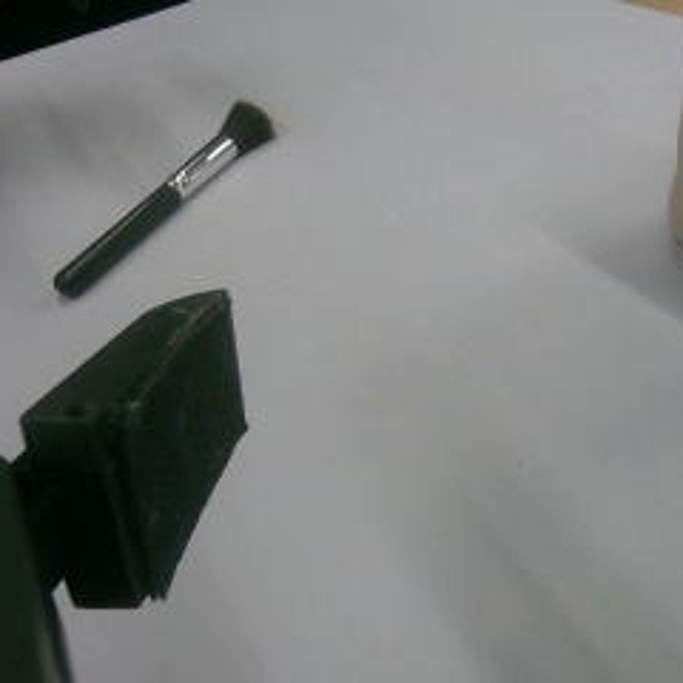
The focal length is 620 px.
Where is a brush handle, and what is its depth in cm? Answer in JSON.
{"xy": [146, 217], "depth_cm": 29.3}
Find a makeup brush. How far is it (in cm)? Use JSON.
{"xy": [249, 129], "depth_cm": 33.6}
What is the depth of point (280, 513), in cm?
18.6
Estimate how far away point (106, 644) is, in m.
0.164
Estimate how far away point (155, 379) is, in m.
0.073
